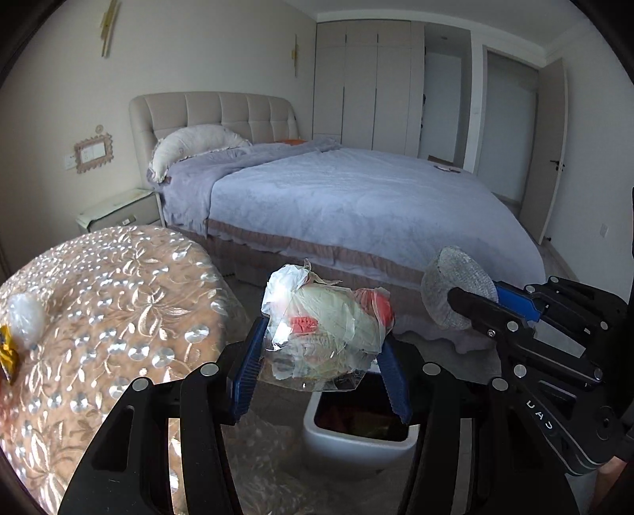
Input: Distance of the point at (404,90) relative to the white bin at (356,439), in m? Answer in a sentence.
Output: It's about 3.42 metres.
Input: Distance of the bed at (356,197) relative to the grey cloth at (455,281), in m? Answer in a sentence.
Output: It's about 0.69 metres.
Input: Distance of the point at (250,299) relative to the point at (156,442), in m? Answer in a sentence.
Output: It's about 1.07 metres.
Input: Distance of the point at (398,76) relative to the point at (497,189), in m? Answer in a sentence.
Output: It's about 2.20 metres.
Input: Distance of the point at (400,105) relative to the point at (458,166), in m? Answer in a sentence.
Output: It's about 1.48 metres.
